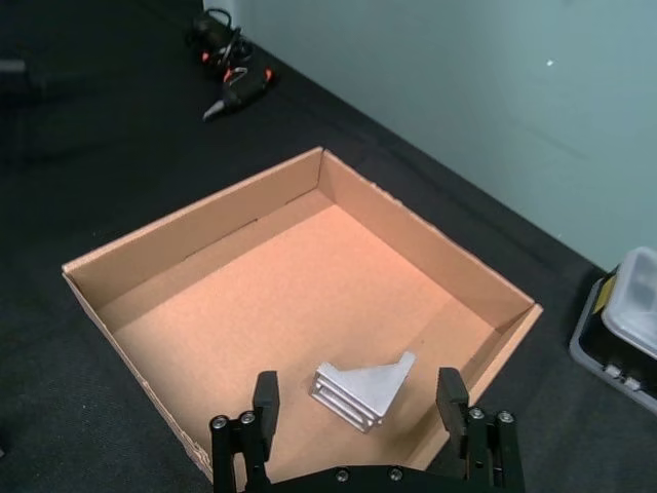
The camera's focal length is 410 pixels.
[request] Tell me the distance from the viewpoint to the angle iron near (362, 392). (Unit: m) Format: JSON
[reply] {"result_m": 0.209}
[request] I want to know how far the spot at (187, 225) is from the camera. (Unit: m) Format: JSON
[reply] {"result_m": 0.264}
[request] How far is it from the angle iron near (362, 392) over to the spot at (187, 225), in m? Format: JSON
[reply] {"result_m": 0.152}
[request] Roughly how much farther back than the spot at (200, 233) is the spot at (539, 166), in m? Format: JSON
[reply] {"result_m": 0.333}
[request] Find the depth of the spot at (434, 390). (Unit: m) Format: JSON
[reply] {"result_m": 0.247}
